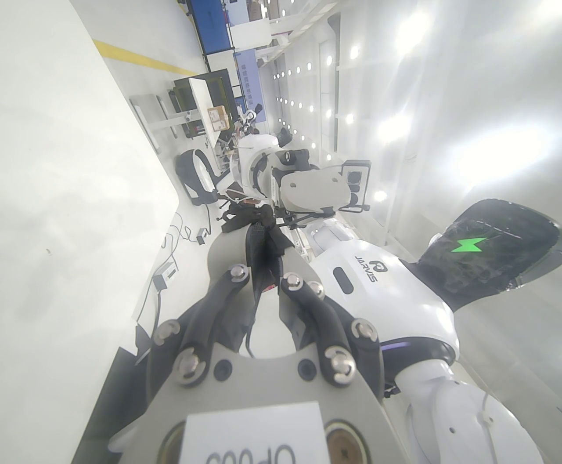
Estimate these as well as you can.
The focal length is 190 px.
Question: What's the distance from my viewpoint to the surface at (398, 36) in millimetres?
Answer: about 3805 millimeters

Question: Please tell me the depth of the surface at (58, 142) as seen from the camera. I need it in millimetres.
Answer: about 373 millimeters

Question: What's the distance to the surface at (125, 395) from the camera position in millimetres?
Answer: about 624 millimeters

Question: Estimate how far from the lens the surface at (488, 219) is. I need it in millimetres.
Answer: about 423 millimeters

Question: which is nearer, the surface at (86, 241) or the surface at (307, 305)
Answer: the surface at (307, 305)

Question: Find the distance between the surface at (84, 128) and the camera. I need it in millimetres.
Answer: about 438 millimeters

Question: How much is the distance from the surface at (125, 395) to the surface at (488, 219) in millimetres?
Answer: about 1098 millimeters

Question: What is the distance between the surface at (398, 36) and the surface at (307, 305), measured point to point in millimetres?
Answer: about 5867 millimeters

